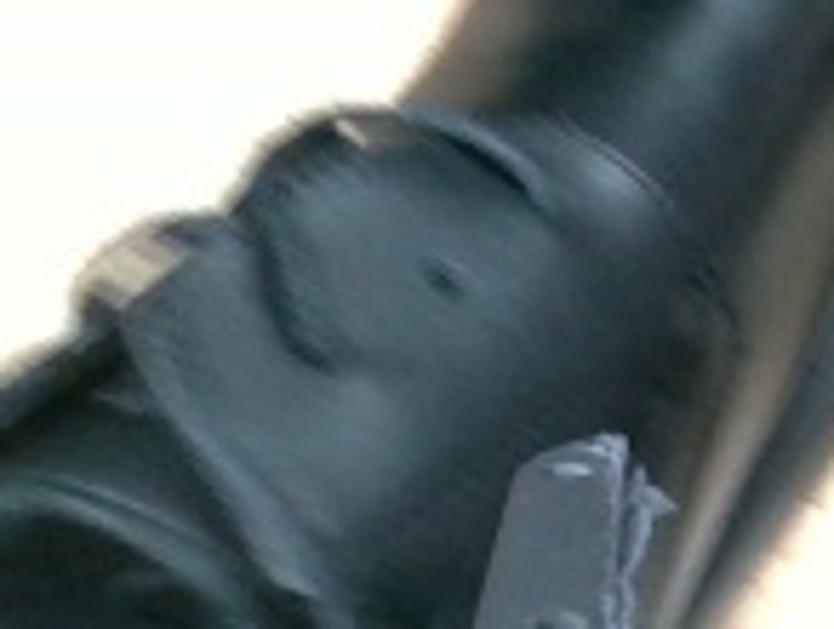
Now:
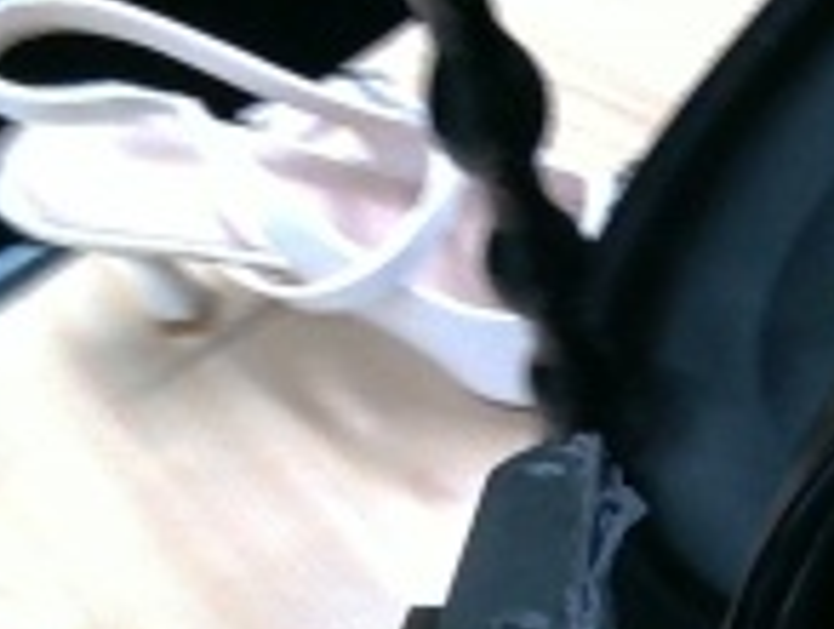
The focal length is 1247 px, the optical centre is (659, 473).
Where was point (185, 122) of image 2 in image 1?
out of view
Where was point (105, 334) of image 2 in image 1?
out of view
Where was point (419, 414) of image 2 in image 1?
out of view
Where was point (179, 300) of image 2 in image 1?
out of view
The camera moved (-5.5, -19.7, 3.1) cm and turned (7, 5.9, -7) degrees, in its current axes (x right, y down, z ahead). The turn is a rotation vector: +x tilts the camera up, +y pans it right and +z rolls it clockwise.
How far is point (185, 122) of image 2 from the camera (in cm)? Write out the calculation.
Match in image 1: out of view, so can't triangulate
Depth ~ 32.0 cm
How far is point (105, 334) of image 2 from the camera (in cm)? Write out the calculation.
Match in image 1: out of view, so can't triangulate
Depth ~ 39.4 cm
